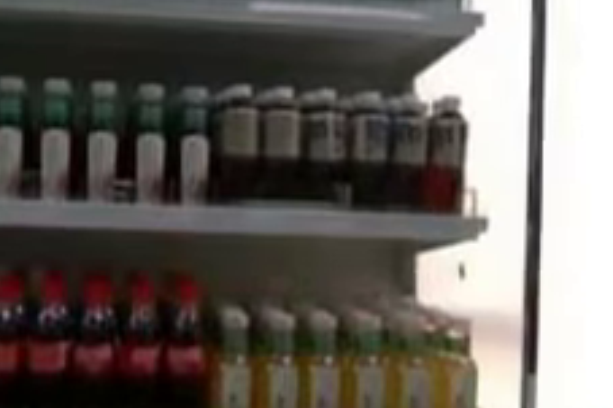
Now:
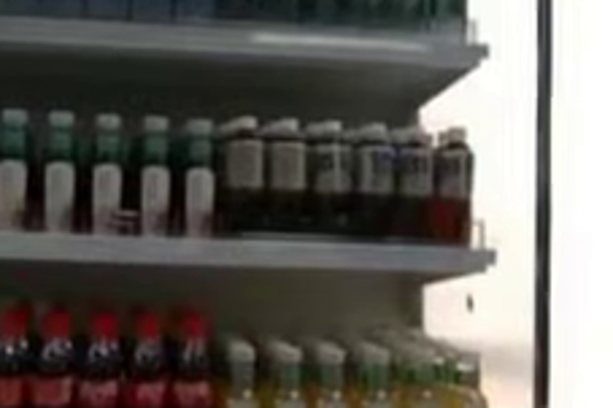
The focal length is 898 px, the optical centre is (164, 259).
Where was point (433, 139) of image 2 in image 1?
[427, 108]
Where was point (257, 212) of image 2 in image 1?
[252, 179]
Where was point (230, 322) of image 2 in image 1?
[224, 289]
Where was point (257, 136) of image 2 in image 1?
[252, 104]
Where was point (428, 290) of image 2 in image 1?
[420, 258]
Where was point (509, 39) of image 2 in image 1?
[503, 8]
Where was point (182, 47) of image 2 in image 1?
[177, 14]
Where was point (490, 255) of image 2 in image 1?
[482, 223]
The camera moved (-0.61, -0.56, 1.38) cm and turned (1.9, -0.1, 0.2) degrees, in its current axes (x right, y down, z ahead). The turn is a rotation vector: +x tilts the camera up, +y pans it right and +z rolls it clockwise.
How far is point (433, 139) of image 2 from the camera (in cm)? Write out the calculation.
Match in image 1: (427, 108)
Lens distortion: small
Without the rotation = (427, 108) rotated by (-1.9, 0.1, -0.2) degrees = (427, 137)
Parallax in x = 427 − 433 = -6 px, too small to triangulate
Estimated depth ≈ 144.5 cm
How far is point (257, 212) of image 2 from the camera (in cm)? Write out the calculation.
Match in image 1: (252, 179)
Lens distortion: small
Without the rotation = (252, 179) rotated by (-1.9, 0.1, -0.2) degrees = (253, 209)
Parallax in x = 253 − 257 = -4 px, too small to triangulate
Estimated depth ≈ 141.6 cm
